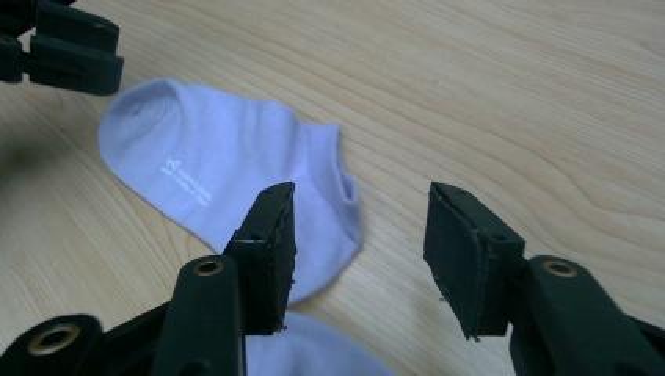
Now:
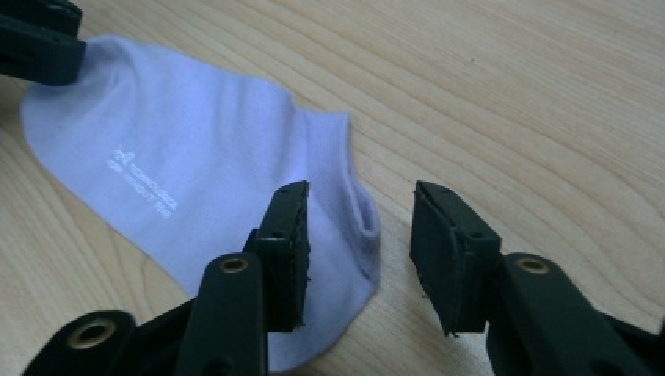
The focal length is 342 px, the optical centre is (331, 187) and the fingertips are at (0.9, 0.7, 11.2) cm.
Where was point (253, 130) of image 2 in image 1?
[267, 138]
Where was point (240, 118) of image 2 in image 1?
[258, 131]
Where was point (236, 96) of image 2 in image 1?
[254, 116]
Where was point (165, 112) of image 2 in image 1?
[202, 130]
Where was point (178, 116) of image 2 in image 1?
[212, 133]
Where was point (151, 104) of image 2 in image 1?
[192, 125]
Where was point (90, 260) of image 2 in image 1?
[149, 240]
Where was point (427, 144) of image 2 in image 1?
[400, 145]
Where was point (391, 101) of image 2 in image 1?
[372, 114]
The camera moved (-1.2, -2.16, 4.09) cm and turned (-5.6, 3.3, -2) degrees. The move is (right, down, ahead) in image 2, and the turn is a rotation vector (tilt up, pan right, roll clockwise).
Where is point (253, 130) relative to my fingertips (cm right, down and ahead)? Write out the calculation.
Match in image 1: (267, 138)
Lens distortion: small
Without the rotation = (267, 138) rotated by (5.6, -3.3, 2) degrees = (247, 100)
Disparity in y = 100 - 130 = -30 px
Pixels from centre = 100 - 187 = -87 px
Depth = (focal length * move down - pixels from centre * move ahead) / disparity = (342 * (-2.16) - (-87) * 4.09) / (-30) = (-738.72 - (-355.83)) / (-30) = -382.89 / (-30) = 12.8 cm
Right of the camera = (x - centre x) * depth / focal length = (253 - 331) * 12.8 / 342 = -2.9 cm
Down from the camera = (y - centre y) * depth / focal length = (130 - 187) * 12.8 / 342 = -2.1 cm
Offset = (right, down, depth) - fingertips = (-2.9, -2.1, 12.8) - (0.9, 0.7, 11.2) = (-3.8, -2.8, 1.6) cm
Would the fingertips close on that exact spot? no
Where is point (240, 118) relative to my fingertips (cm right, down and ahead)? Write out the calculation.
Match in image 1: (258, 131)
Lens distortion: small
Without the rotation = (258, 131) rotated by (5.6, -3.3, 2) degrees = (238, 92)
Disparity in y = 92 - 118 = -26 px
Pixels from centre = 92 - 187 = -95 px
Depth = (focal length * move down - pixels from centre * move ahead) / disparity = (342 * (-2.16) - (-95) * 4.09) / (-26) = (-738.72 - (-388.55)) / (-26) = -350.17 / (-26) = 13.5 cm
Right of the camera = (x - centre x) * depth / focal length = (240 - 331) * 13.5 / 342 = -3.6 cm
Down from the camera = (y - centre y) * depth / focal length = (118 - 187) * 13.5 / 342 = -2.7 cm
Offset = (right, down, depth) - fingertips = (-3.6, -2.7, 13.5) - (0.9, 0.7, 11.2) = (-4.5, -3.4, 2.3) cm
Would the fingertips close on that exact spot? no
